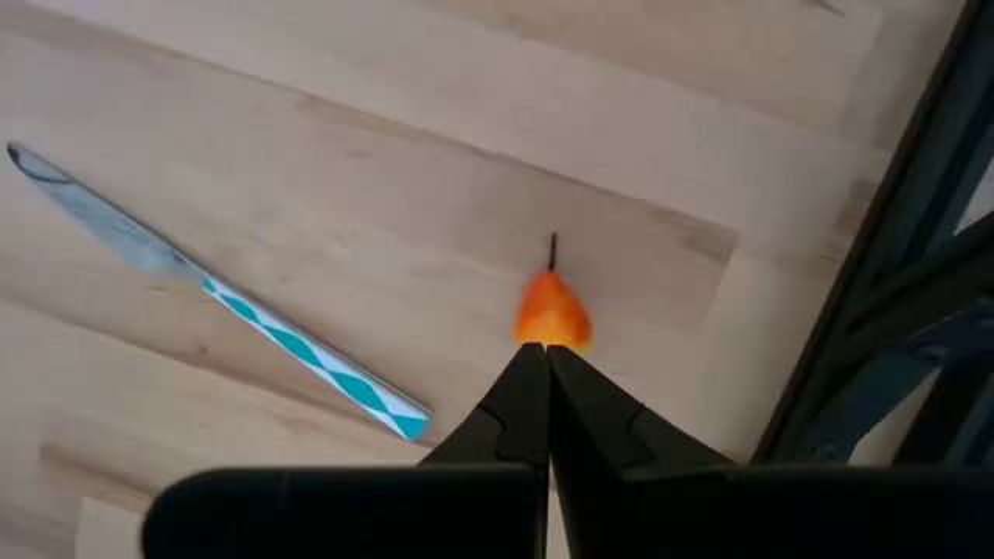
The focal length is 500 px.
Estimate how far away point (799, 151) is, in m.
0.195
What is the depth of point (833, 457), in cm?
19.5
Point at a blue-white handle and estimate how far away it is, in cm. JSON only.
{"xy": [406, 416], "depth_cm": 22.5}
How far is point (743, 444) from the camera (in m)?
0.219
